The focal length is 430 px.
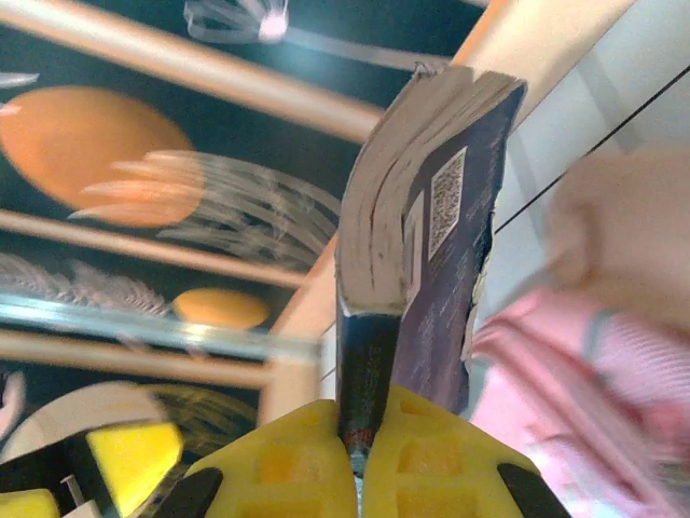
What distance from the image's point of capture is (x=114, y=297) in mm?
804

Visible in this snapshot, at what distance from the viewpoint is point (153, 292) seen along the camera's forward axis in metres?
0.788

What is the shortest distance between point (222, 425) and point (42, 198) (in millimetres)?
517

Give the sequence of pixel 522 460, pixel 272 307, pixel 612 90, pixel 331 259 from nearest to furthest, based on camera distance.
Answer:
pixel 522 460 → pixel 612 90 → pixel 331 259 → pixel 272 307

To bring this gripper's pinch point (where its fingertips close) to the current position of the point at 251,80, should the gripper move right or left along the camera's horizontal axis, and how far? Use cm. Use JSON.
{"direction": "left", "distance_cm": 9.4}

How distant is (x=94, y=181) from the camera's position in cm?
54.1

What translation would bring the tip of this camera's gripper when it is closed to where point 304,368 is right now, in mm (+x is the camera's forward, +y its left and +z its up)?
(867, 92, -202)

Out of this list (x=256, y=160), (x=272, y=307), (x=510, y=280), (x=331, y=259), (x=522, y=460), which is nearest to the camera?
(x=522, y=460)

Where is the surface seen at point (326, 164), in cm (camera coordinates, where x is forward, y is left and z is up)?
(51.6, 2.2, 12.0)

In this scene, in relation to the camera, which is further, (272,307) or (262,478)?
(272,307)

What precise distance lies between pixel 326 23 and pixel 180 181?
279 mm

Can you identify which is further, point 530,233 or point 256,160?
point 256,160

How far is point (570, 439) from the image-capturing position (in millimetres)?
250

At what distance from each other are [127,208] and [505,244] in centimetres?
49.3

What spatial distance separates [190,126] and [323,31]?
18.6 centimetres

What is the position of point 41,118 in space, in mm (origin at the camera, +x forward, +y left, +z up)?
(458, 330, 158)

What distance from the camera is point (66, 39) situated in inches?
15.14

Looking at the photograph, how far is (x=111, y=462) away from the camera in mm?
266

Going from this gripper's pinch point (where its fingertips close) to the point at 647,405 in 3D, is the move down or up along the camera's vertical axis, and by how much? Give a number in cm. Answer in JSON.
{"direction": "down", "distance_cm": 3.7}

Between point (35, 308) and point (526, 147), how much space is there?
89.2 centimetres

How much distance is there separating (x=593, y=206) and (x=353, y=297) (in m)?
0.325

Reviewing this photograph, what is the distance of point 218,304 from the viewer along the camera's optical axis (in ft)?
2.718

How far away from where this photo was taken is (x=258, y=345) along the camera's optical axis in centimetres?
93.0

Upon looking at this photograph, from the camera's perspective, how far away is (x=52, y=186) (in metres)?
0.548

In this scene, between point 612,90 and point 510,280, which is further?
point 510,280

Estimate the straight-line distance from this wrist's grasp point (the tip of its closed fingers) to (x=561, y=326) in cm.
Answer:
22.6

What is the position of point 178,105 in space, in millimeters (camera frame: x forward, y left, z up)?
(446, 175, 167)
